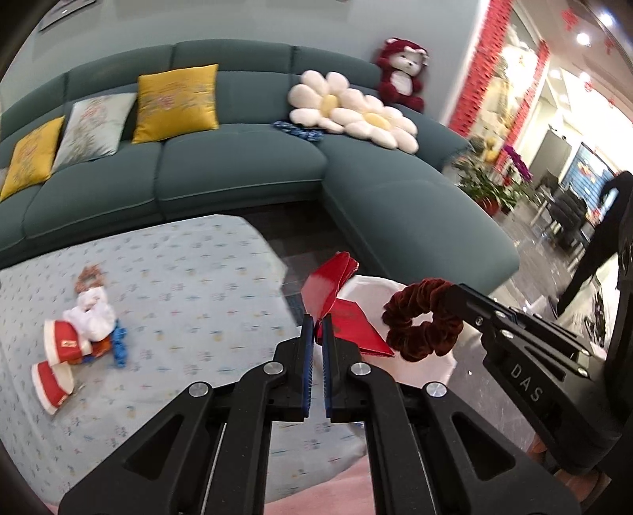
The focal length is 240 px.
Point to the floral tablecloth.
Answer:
[178,301]

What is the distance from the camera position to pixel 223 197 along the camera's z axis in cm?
84.6

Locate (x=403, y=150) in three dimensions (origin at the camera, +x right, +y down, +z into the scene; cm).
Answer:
(47.9, -59.4, 120.9)

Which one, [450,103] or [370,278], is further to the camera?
[450,103]

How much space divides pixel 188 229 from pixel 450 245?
73.8 centimetres

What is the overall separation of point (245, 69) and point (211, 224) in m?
1.143

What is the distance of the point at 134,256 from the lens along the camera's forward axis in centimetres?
39.1

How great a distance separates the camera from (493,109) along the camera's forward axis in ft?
4.766

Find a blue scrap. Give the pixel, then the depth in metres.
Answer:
(118,344), 0.259 metres

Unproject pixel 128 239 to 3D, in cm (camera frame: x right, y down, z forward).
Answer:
(-41.1, -3.9, 41.5)

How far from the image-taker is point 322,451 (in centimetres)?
24.8

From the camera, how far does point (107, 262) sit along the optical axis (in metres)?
0.363

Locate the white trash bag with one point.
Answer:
(419, 366)

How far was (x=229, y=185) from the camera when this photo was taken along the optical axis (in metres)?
0.828

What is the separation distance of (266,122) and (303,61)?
1.654ft

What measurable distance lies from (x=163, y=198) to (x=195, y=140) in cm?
31.9

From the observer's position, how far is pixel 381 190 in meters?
0.834

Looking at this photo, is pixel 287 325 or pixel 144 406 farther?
pixel 287 325

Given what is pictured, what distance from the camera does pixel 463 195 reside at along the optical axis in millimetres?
1008

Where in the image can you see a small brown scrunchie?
(89, 273)

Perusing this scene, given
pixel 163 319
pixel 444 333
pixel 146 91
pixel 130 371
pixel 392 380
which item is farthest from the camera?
pixel 146 91
